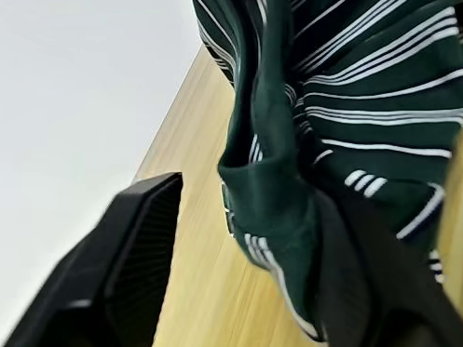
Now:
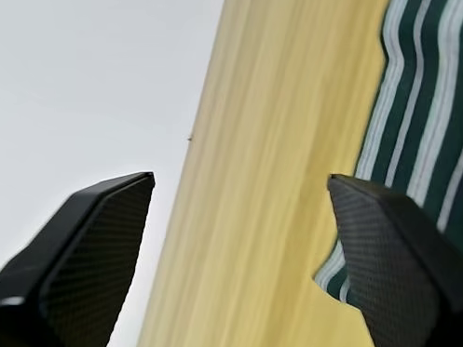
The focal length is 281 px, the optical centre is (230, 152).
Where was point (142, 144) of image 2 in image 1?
[55, 203]
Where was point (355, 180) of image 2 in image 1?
on the gripper
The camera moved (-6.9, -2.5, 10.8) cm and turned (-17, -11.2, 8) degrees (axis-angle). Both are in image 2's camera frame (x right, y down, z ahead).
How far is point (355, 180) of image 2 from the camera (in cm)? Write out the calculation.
In image 1: it moves with the camera, so can't triangulate
Depth by eye ≈ 8.8 cm
